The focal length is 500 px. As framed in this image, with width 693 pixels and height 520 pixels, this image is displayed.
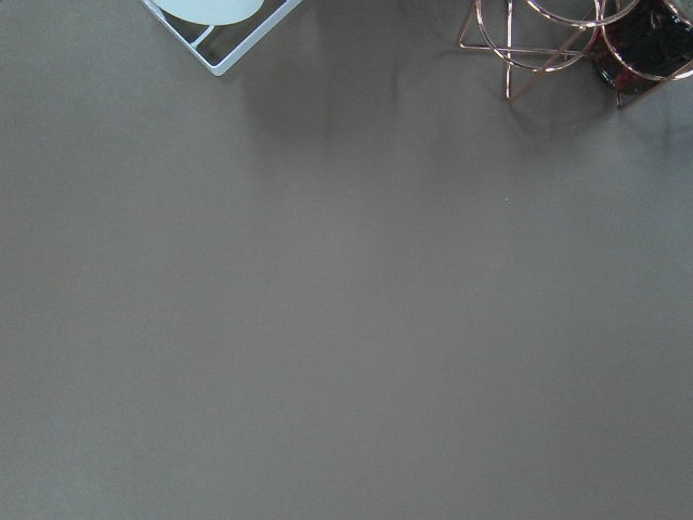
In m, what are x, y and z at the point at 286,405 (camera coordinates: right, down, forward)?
(-0.046, 0.107, 0.379)

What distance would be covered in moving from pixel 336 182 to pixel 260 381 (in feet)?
0.54

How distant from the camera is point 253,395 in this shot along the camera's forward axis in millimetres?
379

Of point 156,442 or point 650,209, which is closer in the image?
point 156,442

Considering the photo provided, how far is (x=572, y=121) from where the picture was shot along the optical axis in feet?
1.32

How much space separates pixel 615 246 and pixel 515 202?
0.09 metres

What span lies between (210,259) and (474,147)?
0.22 metres

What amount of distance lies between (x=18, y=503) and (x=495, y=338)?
1.232 feet

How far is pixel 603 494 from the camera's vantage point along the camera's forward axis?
38.1cm

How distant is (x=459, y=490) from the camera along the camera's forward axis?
1.240 ft

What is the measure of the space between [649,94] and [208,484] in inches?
18.08

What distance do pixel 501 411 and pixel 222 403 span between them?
0.693ft

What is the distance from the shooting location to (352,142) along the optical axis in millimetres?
395

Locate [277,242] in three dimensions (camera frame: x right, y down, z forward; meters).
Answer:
(-0.053, -0.016, 0.388)

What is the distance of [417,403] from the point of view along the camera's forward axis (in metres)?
0.38

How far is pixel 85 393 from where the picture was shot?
0.38m

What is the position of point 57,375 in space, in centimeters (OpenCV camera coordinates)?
(-21.6, 8.4, 37.6)

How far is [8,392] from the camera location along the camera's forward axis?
0.37m

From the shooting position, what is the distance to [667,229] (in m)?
0.40
